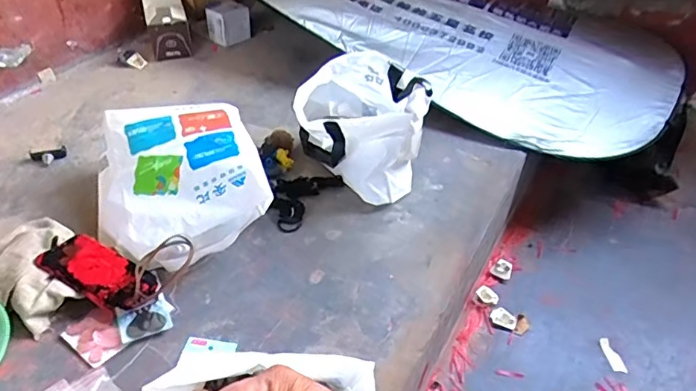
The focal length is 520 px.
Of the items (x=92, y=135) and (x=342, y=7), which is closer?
(x=92, y=135)

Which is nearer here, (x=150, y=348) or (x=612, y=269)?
(x=150, y=348)

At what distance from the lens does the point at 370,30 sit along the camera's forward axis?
1.521 m

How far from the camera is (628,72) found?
1.345 m

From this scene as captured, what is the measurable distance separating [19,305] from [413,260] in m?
0.642

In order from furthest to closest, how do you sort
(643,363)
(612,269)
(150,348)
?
(612,269)
(643,363)
(150,348)

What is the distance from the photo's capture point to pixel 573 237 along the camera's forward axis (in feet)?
4.074

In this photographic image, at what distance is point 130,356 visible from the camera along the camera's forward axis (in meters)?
0.771

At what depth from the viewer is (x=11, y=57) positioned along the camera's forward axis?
1.332 metres

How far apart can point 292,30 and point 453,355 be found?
44.38 inches

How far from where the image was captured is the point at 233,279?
898 mm

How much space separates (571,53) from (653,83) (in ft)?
0.740

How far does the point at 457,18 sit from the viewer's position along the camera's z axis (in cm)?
163.3

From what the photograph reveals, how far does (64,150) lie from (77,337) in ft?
1.798

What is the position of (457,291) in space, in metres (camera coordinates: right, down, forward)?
(0.193, 0.169, 0.918)

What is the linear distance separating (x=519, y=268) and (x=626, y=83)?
566 mm

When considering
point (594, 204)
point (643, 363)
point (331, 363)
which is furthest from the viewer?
point (594, 204)

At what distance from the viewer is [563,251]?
122.5 centimetres

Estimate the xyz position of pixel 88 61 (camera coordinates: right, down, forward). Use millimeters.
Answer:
(-771, -398, 1544)

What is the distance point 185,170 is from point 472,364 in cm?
64.4

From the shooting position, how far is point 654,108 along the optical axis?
1293mm

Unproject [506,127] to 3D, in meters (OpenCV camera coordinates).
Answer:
(0.381, -0.163, 1.257)

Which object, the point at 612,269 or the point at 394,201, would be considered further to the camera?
the point at 612,269
